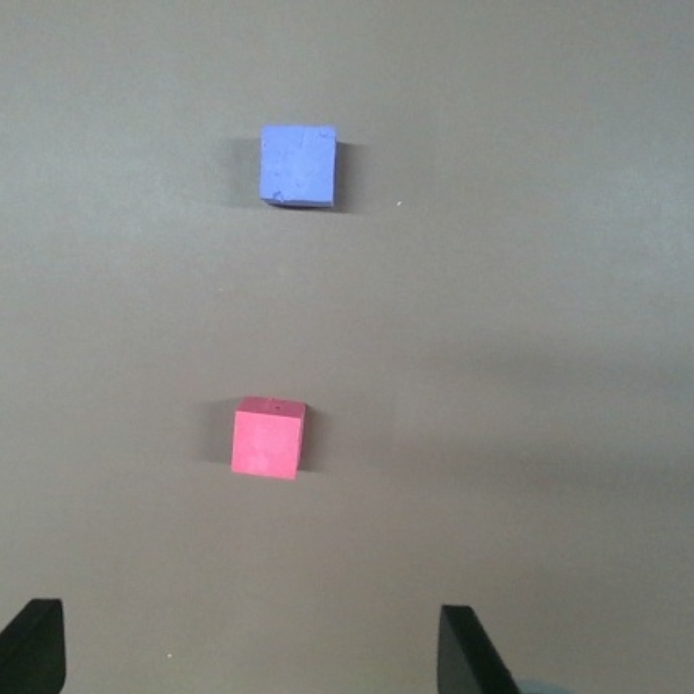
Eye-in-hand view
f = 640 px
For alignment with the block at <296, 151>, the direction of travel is right.
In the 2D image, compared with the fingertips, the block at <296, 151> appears higher.
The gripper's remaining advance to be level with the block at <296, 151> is 0.38m.
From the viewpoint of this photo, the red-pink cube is 0.57m away.
